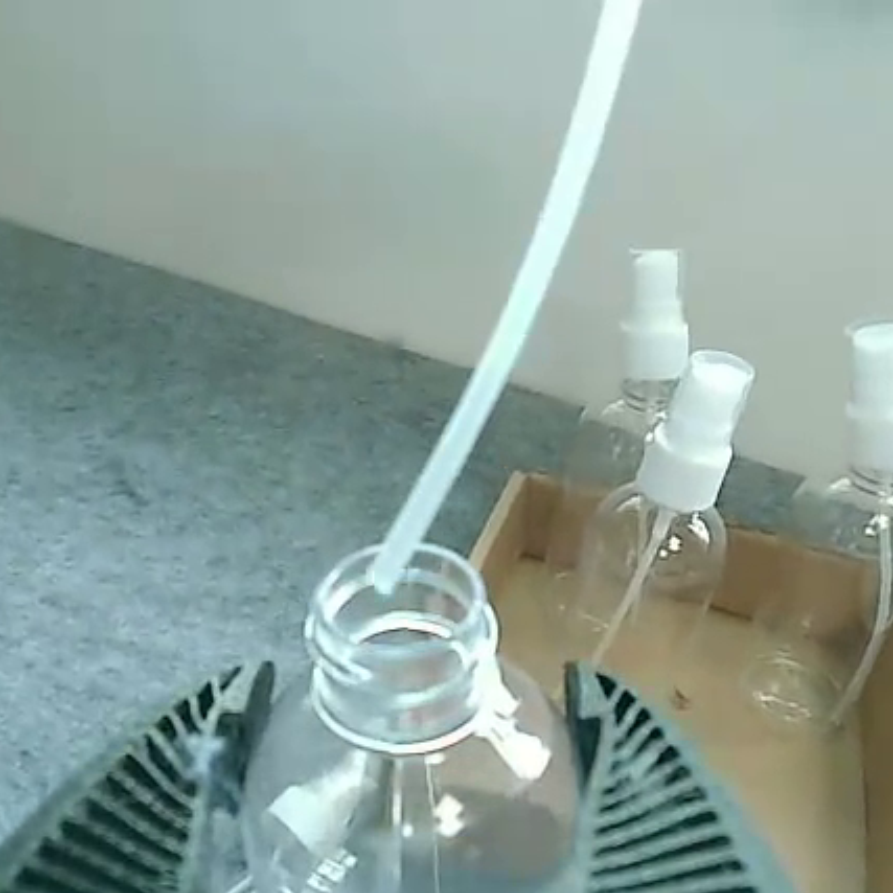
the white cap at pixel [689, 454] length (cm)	4.4
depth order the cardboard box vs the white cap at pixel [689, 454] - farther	cardboard box
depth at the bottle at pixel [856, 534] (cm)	29.7
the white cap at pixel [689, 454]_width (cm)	1.8
